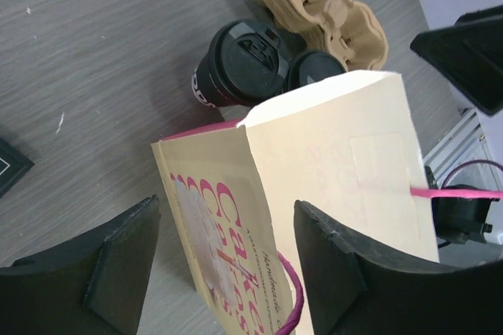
With 0.5 m more along my pointing direction, would I still be short of the black lid at (316, 66)?
=> Nope.
The gripper needs to line up with the black lid at (316, 66); what side-to-side move does that take?
=> Right 0.10 m.
teleop check: sideways distance from claw to the brown cup carrier?
=> Right 0.14 m.
Give me the range from the camera to the brown cup carrier.
=> About 0.41 m.
Do I correct left or right to get aligned with the black paper cup at (240, 73)?
=> Right.
Would the hand remain short of the black paper cup at (240, 73) following a 0.3 m forward move along its axis?
=> Nope.
